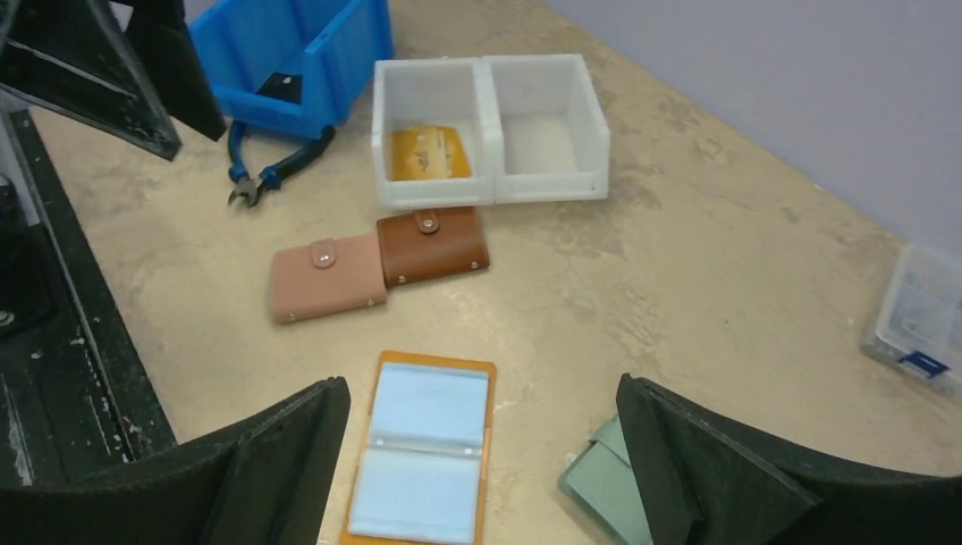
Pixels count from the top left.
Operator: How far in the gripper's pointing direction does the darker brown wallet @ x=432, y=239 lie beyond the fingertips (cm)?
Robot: around 31.5 cm
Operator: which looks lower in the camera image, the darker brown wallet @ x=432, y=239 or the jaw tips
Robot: the jaw tips
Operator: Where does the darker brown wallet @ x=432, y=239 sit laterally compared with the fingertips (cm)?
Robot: left 5.1 cm
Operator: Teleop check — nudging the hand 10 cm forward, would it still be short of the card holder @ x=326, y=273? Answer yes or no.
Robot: yes
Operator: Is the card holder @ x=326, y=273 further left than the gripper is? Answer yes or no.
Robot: yes
